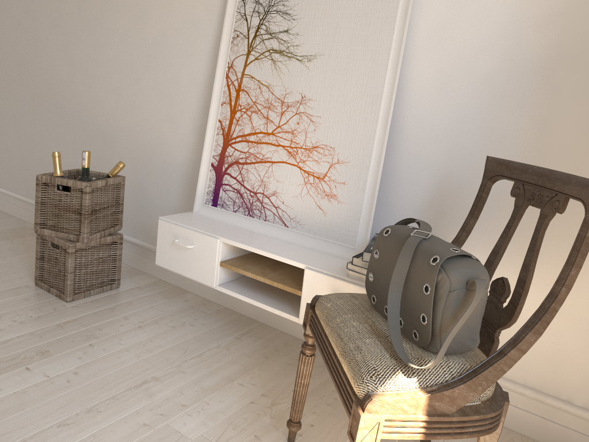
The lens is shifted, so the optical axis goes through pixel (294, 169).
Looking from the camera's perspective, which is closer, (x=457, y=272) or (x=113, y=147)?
(x=457, y=272)

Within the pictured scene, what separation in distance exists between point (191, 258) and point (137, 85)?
3.61ft

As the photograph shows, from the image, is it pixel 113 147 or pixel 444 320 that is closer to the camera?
pixel 444 320

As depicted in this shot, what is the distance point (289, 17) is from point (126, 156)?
1.26m

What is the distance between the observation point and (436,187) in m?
1.78

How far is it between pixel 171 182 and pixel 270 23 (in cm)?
96

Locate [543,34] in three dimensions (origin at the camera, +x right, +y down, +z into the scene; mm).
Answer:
(765, -415, 1560)

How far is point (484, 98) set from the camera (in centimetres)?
167

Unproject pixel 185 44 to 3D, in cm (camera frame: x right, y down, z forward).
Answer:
(-52, -61, 244)

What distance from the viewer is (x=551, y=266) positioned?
1.58 m

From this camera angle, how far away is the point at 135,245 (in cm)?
273

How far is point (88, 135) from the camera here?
2.93 meters

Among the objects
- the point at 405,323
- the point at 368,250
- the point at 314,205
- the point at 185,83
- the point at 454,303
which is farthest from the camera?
the point at 185,83

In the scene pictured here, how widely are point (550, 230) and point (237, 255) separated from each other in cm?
113

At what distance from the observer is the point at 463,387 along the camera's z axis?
1009 mm

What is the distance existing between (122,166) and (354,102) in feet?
3.91

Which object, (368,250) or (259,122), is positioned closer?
(368,250)

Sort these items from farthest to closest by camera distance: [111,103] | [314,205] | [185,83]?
[111,103] → [185,83] → [314,205]

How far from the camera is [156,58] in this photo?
257 centimetres

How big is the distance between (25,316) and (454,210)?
5.70 feet

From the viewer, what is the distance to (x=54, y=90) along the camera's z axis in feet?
10.2

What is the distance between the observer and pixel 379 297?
126 centimetres

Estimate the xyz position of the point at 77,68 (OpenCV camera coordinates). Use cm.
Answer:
(-126, -59, 295)
